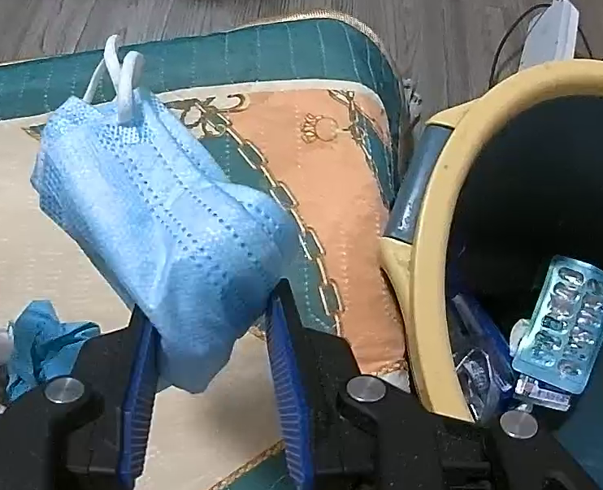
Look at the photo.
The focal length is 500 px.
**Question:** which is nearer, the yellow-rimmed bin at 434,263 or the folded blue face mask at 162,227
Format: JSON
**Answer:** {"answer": "folded blue face mask"}

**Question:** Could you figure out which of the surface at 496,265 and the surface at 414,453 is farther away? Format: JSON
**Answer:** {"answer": "surface at 496,265"}

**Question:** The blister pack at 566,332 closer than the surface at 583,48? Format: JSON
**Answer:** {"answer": true}

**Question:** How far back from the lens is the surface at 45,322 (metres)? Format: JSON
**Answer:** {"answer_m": 0.205}

